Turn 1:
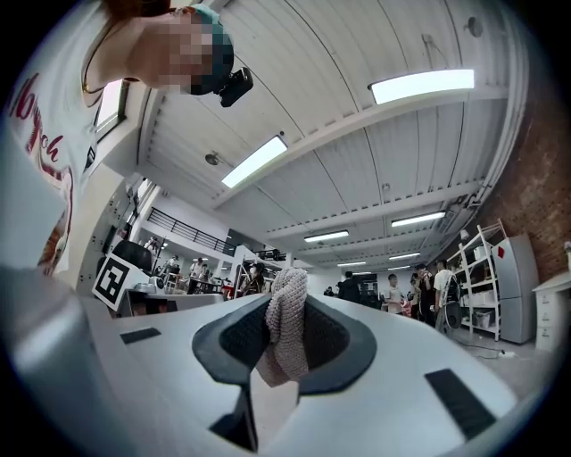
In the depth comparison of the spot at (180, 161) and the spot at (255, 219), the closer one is the spot at (180, 161).
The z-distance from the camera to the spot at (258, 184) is 2.5 metres.
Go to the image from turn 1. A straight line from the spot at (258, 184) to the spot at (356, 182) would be 1.9 metres long.
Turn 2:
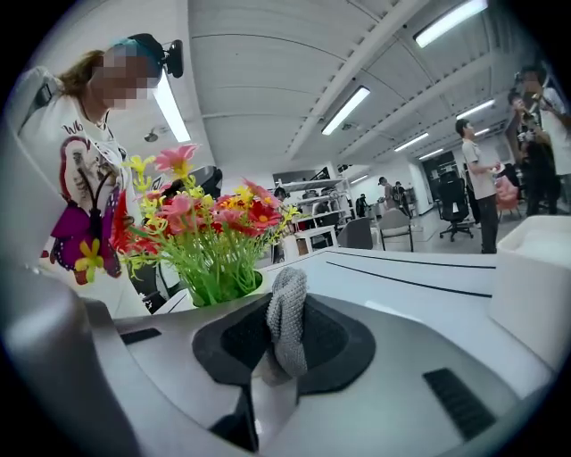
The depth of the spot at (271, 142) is 2.9 metres.
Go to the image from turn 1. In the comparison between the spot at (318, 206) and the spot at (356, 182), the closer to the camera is the spot at (356, 182).
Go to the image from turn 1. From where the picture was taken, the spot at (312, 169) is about 2.1 metres away.
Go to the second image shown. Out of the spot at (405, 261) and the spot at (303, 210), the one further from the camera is the spot at (303, 210).
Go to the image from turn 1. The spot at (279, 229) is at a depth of 4.2 metres.
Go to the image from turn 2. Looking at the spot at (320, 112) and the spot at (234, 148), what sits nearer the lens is the spot at (320, 112).
